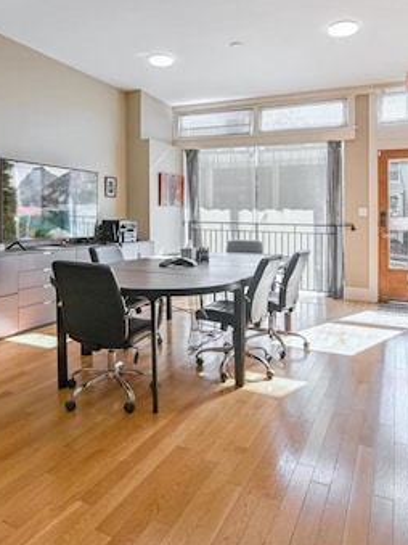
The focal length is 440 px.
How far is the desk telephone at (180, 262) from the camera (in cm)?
354.9
